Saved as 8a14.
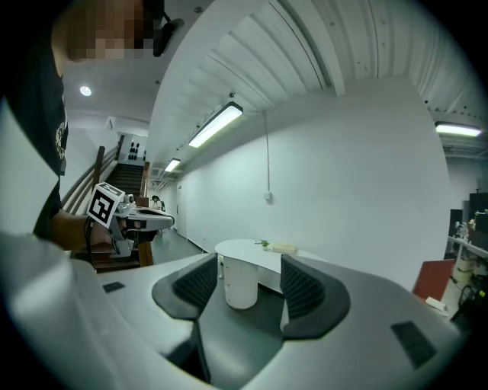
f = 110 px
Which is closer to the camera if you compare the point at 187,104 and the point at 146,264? Of the point at 187,104 and the point at 146,264, the camera is closer to the point at 146,264.
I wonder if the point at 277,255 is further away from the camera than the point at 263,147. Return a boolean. false
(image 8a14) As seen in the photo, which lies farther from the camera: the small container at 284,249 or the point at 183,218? Of the small container at 284,249 and the point at 183,218, the one sitting further away is the point at 183,218.
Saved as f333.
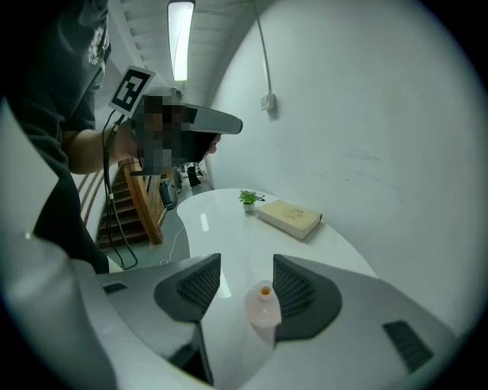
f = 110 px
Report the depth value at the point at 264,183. From the look of it, the point at 264,183 is 834 mm from the camera.
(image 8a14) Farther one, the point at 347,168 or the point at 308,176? Comparing how far the point at 347,168 and the point at 308,176 are from the camera, the farther is the point at 308,176.
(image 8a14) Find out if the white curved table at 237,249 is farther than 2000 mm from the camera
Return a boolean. false
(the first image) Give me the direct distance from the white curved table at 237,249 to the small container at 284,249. The white curved table at 237,249 and the small container at 284,249 sit about 481 mm from each other.
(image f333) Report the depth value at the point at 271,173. The point at 271,173 sits 730 mm from the camera.
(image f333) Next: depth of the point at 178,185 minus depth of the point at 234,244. The additional distance from the camera to the point at 178,185, beyond the point at 234,244, is 3384 mm.
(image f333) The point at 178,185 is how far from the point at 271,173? The straight-line distance between the point at 271,173 and the point at 178,185 is 3955 mm.
